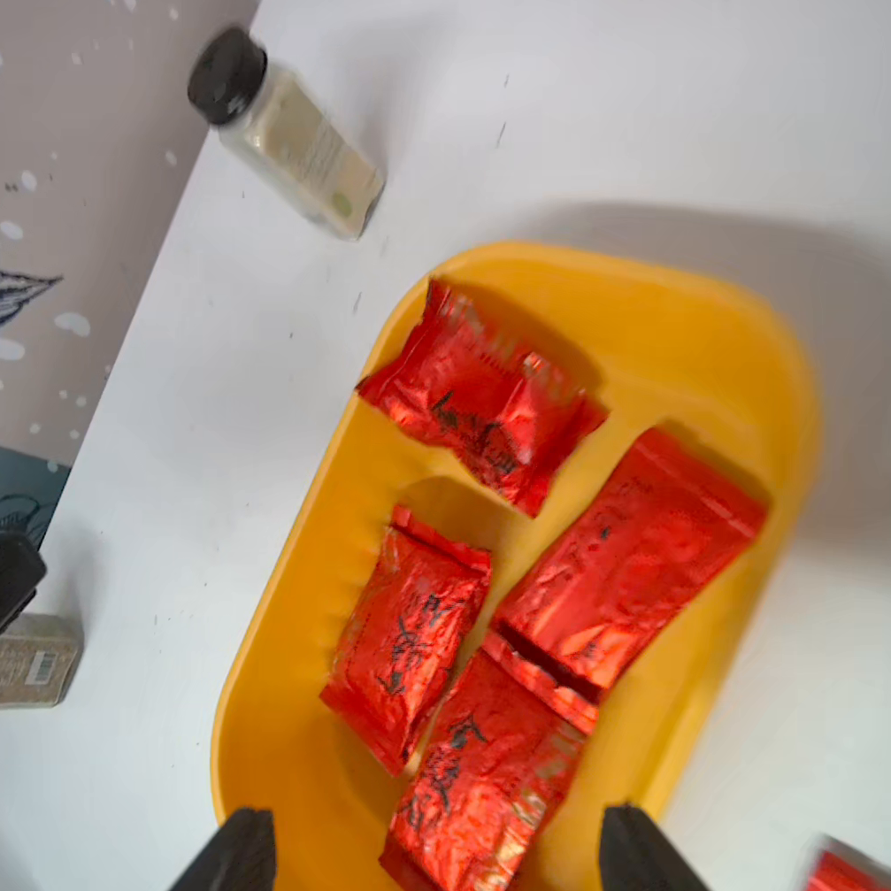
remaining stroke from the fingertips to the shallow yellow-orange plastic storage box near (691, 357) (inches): 5.9
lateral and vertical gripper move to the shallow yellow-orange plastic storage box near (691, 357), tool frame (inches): 3.6 to the right / 1.4 up
